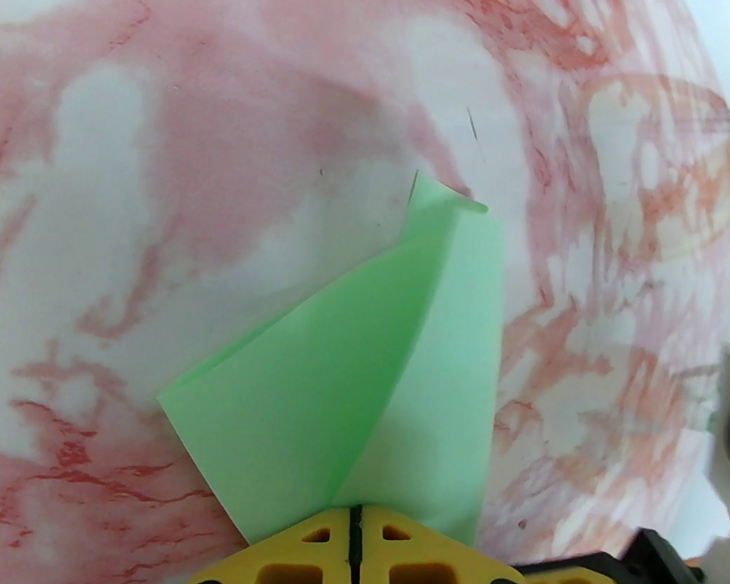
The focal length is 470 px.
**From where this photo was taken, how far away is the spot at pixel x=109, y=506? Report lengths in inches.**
2.4in.

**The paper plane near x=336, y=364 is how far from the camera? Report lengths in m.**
0.084m.

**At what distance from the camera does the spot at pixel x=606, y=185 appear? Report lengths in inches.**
6.1in.

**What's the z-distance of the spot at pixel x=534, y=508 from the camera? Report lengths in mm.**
151mm.

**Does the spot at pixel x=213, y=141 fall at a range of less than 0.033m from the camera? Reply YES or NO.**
NO.

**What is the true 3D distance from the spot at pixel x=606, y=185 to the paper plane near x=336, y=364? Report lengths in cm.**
12.8cm.

